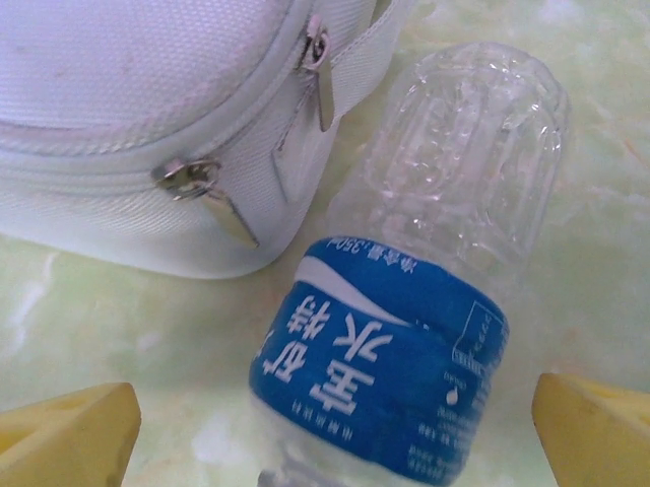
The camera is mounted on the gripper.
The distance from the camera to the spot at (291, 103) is 101 millimetres.
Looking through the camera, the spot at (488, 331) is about 94 millimetres away.
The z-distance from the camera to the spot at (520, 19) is 193 millimetres.
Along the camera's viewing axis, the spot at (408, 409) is 85 millimetres out.
